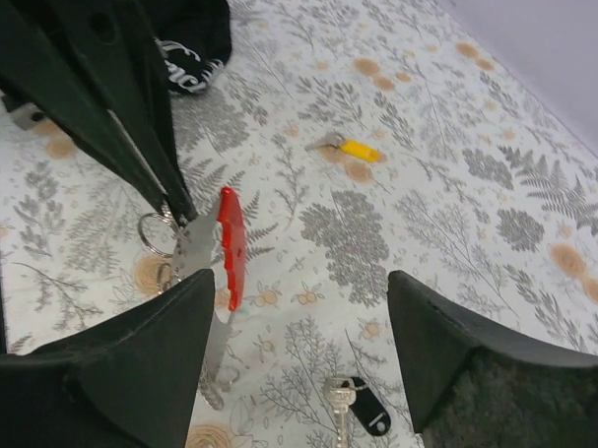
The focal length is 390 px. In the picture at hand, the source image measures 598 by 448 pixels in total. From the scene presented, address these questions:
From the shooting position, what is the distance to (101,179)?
1.218ft

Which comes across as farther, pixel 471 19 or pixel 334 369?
pixel 471 19

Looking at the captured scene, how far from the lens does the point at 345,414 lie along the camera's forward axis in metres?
0.291

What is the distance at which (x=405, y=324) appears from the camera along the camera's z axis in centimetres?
12.6

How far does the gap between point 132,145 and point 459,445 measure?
149mm

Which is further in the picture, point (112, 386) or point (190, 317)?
point (190, 317)

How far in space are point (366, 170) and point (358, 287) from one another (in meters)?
0.146

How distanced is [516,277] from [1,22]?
432 mm

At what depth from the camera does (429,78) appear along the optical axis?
1.840ft

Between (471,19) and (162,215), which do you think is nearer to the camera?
(162,215)

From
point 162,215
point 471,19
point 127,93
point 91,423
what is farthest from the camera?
point 471,19

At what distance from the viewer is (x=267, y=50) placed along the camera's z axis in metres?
0.530

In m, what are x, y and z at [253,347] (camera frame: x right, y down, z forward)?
(-0.036, 0.099, 0.308)

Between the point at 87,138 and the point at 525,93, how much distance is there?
0.636m

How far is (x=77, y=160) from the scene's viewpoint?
1.245 feet

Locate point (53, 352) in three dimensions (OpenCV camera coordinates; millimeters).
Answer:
(-45, 24, 69)

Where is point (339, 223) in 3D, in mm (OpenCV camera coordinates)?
(41, -1, 390)

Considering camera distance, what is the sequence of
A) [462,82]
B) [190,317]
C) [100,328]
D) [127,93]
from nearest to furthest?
[100,328]
[190,317]
[127,93]
[462,82]

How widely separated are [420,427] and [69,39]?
0.169m

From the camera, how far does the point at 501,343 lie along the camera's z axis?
0.257 feet

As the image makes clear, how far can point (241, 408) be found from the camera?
28.2cm

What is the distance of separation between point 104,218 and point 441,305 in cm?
32.8

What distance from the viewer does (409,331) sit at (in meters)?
0.121
